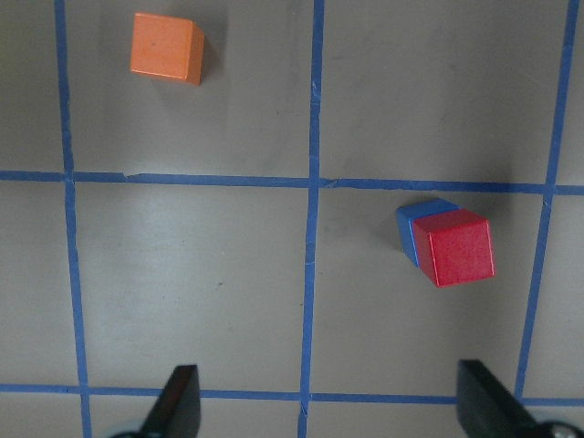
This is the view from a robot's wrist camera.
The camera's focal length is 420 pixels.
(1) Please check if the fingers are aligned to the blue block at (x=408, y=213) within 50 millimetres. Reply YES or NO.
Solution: NO
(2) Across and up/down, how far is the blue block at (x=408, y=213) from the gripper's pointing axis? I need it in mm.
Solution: You'd move 95 millimetres right and 36 millimetres up.
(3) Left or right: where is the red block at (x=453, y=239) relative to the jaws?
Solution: That's right.
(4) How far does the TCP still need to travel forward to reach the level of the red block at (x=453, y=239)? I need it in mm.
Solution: Close to 183 millimetres.
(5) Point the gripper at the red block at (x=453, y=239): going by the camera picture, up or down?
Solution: Shift up.
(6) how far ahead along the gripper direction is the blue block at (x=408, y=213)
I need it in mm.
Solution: 246 millimetres forward.
